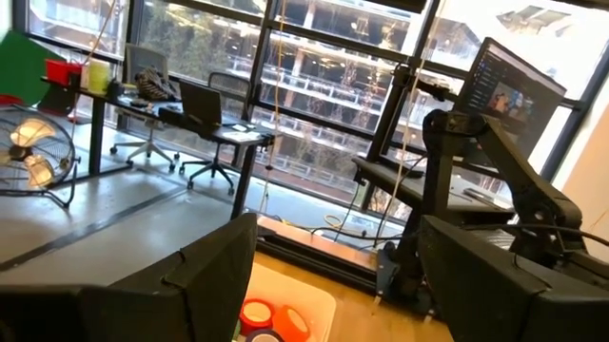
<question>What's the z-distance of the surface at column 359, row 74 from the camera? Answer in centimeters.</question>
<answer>319.4 cm</answer>
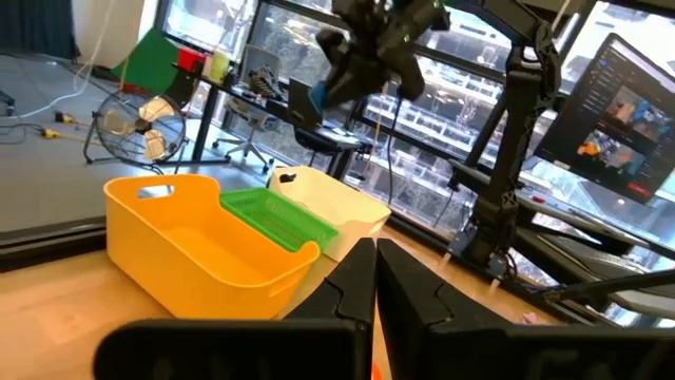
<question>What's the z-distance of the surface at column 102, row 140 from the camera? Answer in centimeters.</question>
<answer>236.8 cm</answer>
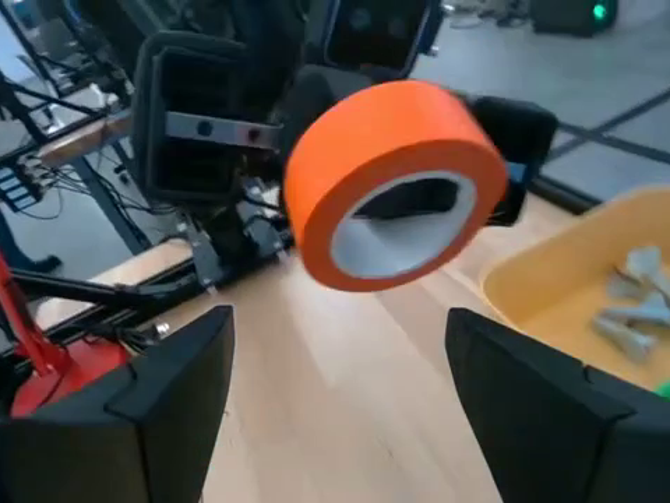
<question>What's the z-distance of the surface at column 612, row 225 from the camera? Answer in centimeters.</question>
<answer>41.9 cm</answer>
